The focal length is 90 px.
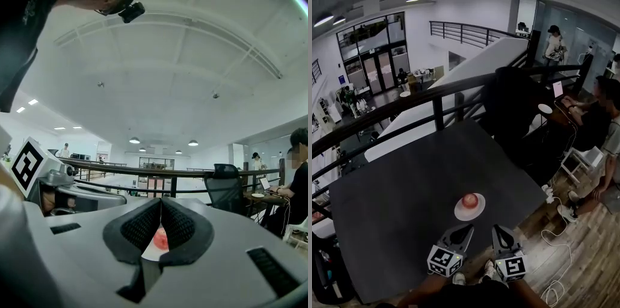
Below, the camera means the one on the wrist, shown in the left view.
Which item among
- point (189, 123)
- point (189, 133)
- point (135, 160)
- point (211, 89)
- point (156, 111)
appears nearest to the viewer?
point (211, 89)

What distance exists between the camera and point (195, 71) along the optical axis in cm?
173.9

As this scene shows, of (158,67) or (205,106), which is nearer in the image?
(158,67)

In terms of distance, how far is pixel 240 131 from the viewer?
2317mm

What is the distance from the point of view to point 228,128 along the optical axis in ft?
9.420

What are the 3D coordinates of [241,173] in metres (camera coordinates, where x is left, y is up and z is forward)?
(-1.125, -0.263, 0.864)

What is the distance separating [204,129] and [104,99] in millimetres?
5116

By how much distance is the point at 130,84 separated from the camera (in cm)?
247.1

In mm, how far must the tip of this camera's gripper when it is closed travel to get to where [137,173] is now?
853

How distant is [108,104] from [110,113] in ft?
1.855

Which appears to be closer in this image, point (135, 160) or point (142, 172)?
point (142, 172)

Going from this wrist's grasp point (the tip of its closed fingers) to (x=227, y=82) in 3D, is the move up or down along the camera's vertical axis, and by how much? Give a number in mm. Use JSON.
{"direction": "up", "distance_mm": 2160}

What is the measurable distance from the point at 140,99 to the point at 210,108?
281.8 cm

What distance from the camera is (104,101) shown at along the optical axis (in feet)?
10.593

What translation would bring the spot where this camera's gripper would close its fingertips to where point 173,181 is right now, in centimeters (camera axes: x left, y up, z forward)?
(-20.3, -25.1, 83.0)

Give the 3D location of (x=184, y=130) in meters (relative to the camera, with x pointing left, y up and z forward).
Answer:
(-1.805, 1.429, 5.142)

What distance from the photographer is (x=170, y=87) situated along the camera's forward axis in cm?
246.5

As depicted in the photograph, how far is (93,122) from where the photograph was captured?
3419mm

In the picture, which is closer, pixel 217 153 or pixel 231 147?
pixel 231 147

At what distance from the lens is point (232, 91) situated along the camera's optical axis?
1968 mm

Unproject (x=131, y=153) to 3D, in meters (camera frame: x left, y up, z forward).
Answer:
(1.558, 0.019, 6.404)

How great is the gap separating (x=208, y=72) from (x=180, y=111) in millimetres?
2007

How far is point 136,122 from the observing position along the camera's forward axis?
4.824 m

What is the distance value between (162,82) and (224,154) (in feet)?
12.779

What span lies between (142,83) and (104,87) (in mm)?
1350

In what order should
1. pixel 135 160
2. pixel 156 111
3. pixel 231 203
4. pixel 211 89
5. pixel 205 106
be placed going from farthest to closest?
pixel 135 160 → pixel 156 111 → pixel 205 106 → pixel 211 89 → pixel 231 203

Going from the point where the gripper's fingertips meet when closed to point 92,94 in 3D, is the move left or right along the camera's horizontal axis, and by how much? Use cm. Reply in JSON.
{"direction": "left", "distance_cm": 229.4}
